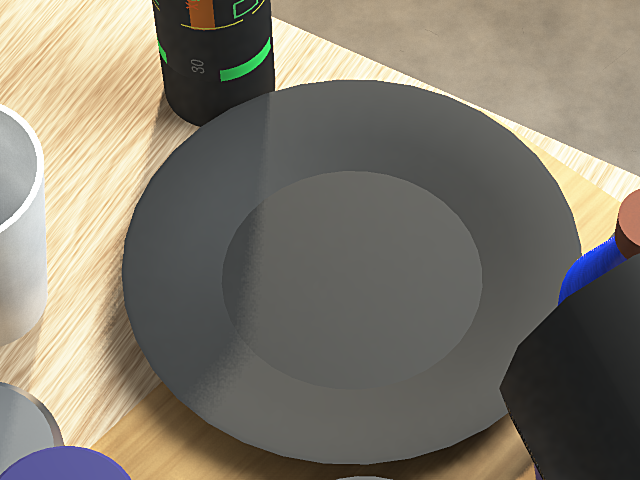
The z-distance from the camera to point 425,414 is 90.0 cm.
Point 605,2 has a depth from the camera of 218.5 cm.
In camera coordinates, the plate at pixel 345,269 has a depth of 95.8 cm.
In this photo, of point 153,86 and point 379,52, the one closer to the camera is point 153,86.
The camera sees point 635,413 at a depth of 53.7 cm.
Going straight from point 605,2 to point 379,52 covers 26.8 cm.
In camera coordinates, point 325,240 has a depth of 96.8 cm.
Point 492,98 sits 211.1 cm from the camera.
